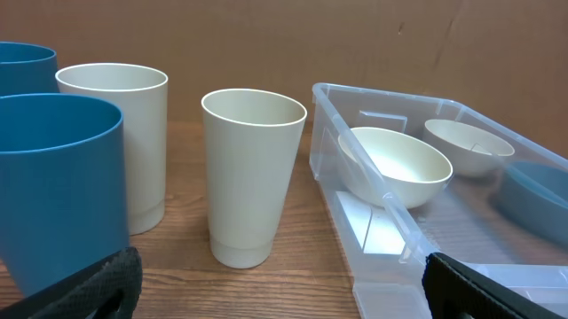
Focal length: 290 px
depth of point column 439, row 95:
624 mm
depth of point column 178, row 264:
293 mm
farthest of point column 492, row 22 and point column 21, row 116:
point column 492, row 22
